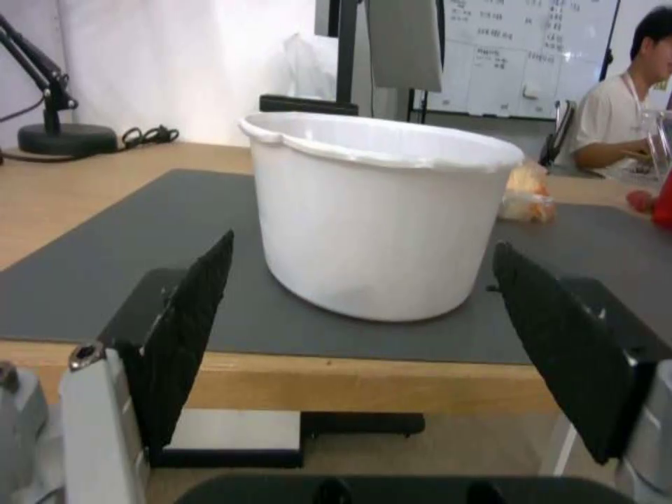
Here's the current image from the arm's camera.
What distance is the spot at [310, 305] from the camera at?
I'd say 25.7 centimetres.
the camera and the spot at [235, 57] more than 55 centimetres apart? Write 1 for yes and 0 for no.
1
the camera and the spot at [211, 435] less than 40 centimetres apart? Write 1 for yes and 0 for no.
0
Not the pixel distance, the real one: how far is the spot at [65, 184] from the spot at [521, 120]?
Around 318.0 centimetres.
